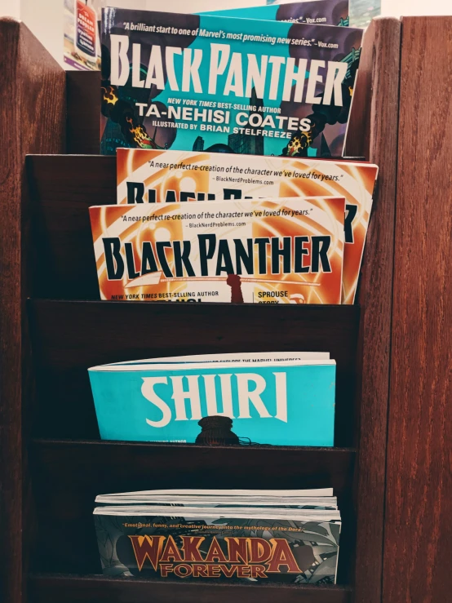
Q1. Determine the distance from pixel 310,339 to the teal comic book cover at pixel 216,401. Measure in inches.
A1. ~3.1 inches

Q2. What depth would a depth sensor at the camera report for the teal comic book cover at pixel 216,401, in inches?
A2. ~18.8 inches

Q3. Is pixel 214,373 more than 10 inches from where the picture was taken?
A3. Yep

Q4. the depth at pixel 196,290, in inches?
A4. ~18.9 inches

